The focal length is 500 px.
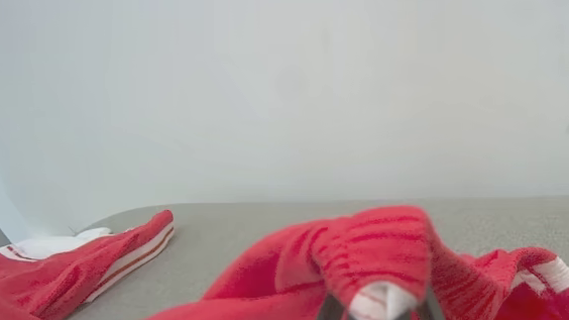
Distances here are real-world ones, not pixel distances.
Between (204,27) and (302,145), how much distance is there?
7.15 inches

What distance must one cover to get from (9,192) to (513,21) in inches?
39.53

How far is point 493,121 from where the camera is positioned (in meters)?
0.503

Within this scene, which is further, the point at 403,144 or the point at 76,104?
the point at 76,104

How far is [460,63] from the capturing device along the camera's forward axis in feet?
1.626

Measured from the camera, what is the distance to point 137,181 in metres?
0.877

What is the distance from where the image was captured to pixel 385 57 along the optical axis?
21.20 inches

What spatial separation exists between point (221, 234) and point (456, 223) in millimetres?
214

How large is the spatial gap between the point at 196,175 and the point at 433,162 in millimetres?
380

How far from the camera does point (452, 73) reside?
1.654 feet

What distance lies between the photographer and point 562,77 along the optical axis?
1.459 feet

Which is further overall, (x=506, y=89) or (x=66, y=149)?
(x=66, y=149)

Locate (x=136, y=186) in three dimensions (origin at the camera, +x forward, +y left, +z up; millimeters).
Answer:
(883, 236, -47)

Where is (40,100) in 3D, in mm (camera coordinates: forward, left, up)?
(895, 378, 89)

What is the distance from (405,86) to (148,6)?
34.3cm

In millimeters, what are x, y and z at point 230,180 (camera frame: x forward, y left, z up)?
(761, 75, -32)

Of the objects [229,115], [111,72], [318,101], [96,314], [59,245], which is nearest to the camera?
[96,314]

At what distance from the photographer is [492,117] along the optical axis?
0.502 m

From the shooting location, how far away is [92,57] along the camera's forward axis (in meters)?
0.783

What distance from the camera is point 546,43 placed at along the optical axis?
17.34 inches

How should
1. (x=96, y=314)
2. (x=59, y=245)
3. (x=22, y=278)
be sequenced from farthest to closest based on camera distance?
(x=59, y=245), (x=22, y=278), (x=96, y=314)

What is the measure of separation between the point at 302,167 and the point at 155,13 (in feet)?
0.850

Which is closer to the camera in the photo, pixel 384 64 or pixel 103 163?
pixel 384 64
